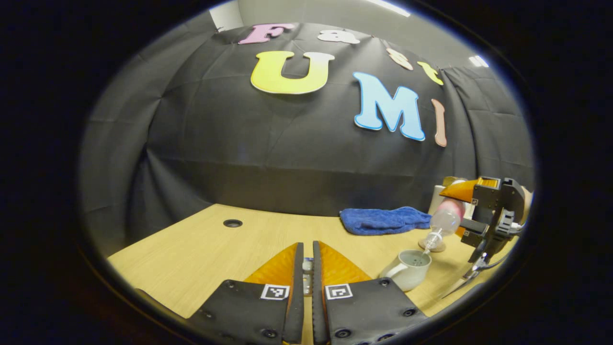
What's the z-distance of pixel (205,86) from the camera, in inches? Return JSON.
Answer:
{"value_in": 17.8}
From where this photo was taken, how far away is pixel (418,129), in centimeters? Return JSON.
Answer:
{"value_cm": 54.6}
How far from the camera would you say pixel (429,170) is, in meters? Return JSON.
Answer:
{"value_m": 0.578}
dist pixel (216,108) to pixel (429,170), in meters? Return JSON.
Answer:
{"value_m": 1.011}
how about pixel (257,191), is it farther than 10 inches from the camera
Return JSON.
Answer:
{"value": true}
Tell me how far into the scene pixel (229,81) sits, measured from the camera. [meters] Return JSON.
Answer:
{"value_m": 0.465}
